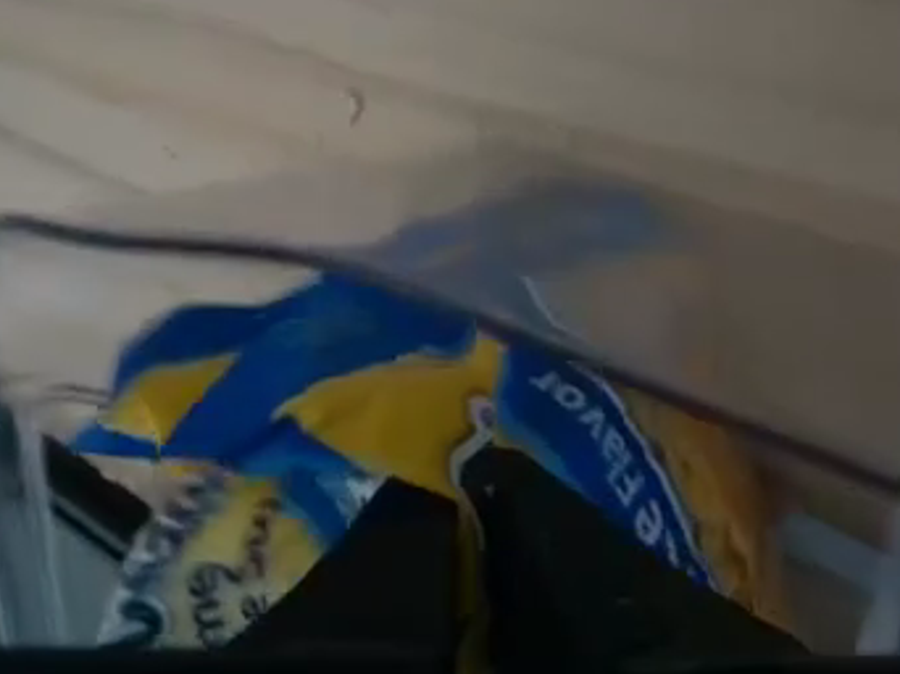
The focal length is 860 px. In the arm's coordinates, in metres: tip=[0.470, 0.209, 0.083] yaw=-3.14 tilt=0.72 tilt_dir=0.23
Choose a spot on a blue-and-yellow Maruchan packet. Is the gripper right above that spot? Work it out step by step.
Blue-and-yellow Maruchan packet: pixel (301, 393)
Going straight down, the gripper lands at: (727, 284)
Offset right in the picture ≈ -0.023 m
Offset up in the picture ≈ 0.010 m (measured parallel to the ground, though from here the point appears below the landing spot)
Picture right, in the arm's axes = (cos(yaw), sin(yaw)) = (cos(-3.14), sin(-3.14)) = (-1.000, -0.002)
Picture up, in the arm's axes = (-sin(yaw), cos(yaw)) = (0.002, -1.000)
Move = offset right × picture right + offset up × picture up = -0.023 × (-1.000, -0.002) + 0.010 × (0.002, -1.000) = (0.023, -0.010) m
Goal = tip + move = (0.470, 0.209) + (0.023, -0.010) = (0.493, 0.199) m
Length of the move = √(0.023² + (-0.010)²) = 0.025 m
Lined up (within 0.02 m)? 0.025 ≥ 0.02, so no
